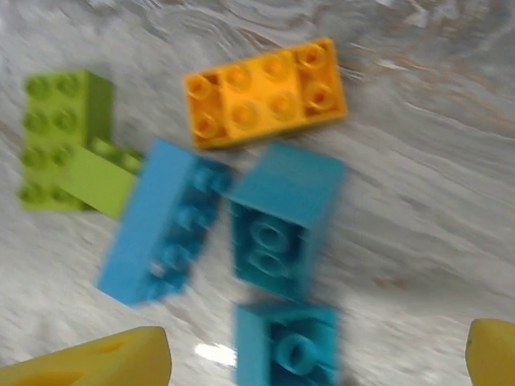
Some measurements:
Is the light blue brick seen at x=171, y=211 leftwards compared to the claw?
yes

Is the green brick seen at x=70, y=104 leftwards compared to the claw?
yes

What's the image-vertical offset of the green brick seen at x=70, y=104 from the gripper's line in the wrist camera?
up 1.3 inches

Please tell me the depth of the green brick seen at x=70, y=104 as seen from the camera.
6.9 inches

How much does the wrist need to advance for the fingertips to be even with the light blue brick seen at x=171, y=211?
2.4 inches

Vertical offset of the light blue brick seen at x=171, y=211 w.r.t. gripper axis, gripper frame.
up 0.1 inches

